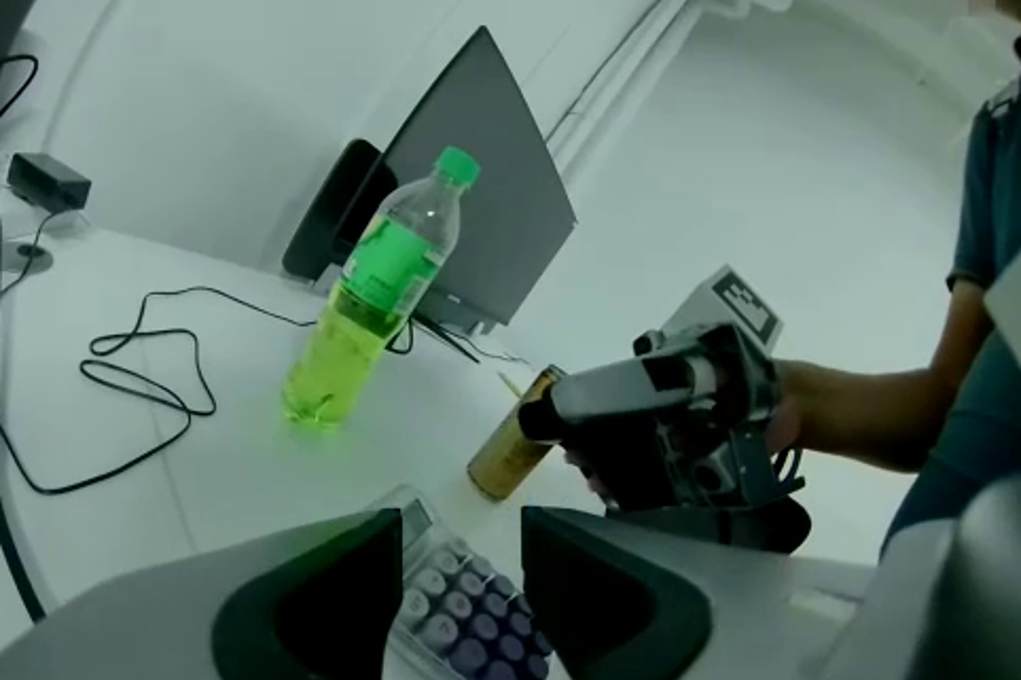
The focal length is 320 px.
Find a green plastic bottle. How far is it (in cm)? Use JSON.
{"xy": [412, 234], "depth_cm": 19.8}
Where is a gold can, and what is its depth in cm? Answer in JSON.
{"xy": [509, 456], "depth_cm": 30.0}
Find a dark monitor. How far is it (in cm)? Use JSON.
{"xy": [520, 223], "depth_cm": 65.4}
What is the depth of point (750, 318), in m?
0.168
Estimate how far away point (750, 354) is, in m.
0.152
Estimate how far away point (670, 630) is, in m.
0.036
